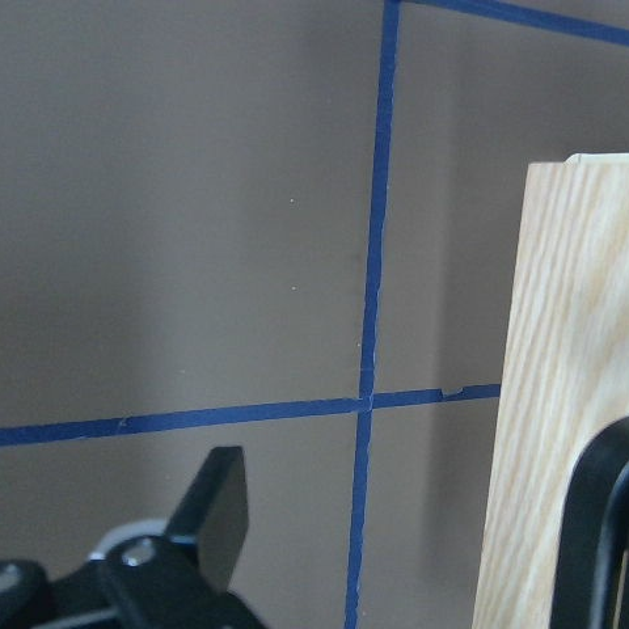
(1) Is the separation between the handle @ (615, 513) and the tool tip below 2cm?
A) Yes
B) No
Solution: B
